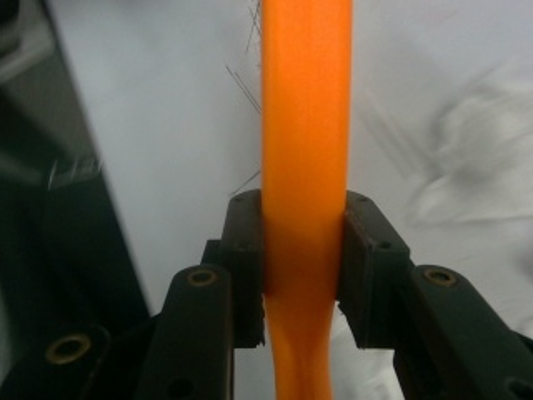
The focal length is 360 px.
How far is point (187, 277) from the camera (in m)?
0.072
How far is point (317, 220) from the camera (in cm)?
9.0
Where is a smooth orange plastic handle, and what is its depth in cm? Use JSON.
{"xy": [307, 25], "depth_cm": 8.1}
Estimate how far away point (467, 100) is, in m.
0.193
